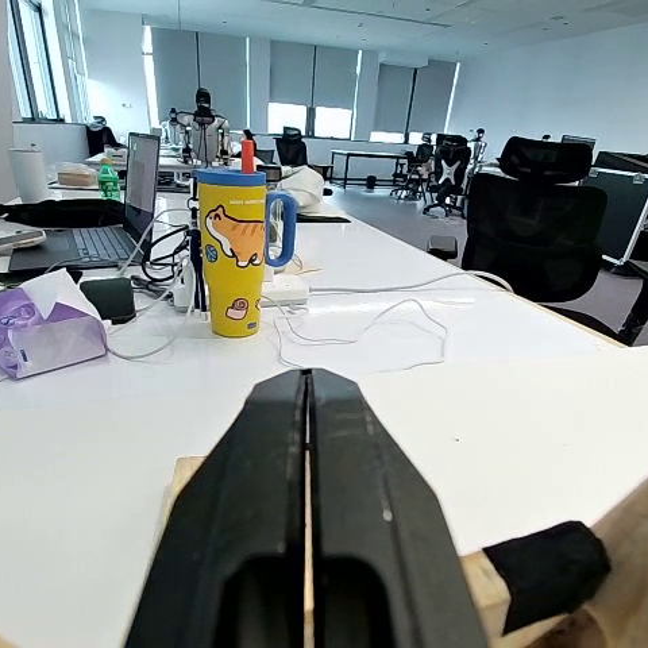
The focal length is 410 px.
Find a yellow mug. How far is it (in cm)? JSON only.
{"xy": [234, 199], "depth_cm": 47.9}
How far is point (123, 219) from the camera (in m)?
1.112
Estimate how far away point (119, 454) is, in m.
0.350
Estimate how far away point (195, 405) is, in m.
0.418
